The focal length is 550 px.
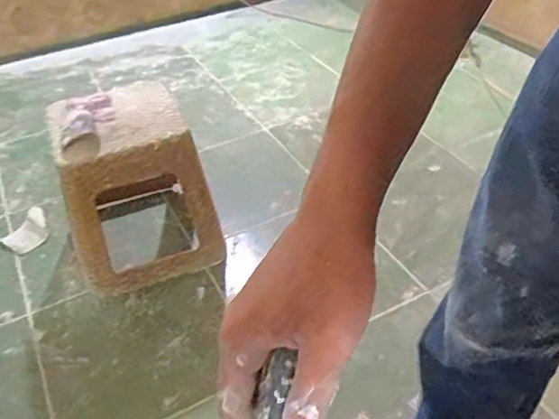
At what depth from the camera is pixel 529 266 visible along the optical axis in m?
0.475

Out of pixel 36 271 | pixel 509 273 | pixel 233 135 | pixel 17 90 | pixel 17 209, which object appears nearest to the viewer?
pixel 509 273

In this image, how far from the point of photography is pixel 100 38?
8.519 ft

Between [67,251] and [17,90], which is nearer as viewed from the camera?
[67,251]

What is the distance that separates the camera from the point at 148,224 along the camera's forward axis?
1.550m

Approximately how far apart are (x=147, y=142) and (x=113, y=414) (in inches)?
21.58

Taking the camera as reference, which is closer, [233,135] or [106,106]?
[106,106]

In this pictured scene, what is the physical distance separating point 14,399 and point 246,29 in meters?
1.959

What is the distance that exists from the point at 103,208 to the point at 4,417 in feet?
2.195

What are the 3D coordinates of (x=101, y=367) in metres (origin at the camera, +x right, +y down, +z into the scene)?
(-0.378, 0.334, 1.169)

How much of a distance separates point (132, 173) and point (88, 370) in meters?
0.427

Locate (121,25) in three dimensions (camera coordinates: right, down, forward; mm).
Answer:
(-747, -866, 2595)

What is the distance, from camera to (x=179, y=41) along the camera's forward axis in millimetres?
2635

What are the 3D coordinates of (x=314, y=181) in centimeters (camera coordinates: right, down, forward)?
(1.9, -1.5, 29.7)

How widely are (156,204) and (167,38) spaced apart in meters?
1.333

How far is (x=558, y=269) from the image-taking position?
465mm

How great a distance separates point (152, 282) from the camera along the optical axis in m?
1.306

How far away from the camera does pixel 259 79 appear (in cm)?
220.9

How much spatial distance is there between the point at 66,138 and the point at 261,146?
2.422 feet

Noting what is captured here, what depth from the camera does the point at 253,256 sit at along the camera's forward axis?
4.584 ft

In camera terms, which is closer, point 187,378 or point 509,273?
point 509,273

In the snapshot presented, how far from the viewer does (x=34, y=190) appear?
1.663 m

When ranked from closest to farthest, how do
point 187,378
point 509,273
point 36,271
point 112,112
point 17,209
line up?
point 509,273, point 187,378, point 112,112, point 36,271, point 17,209
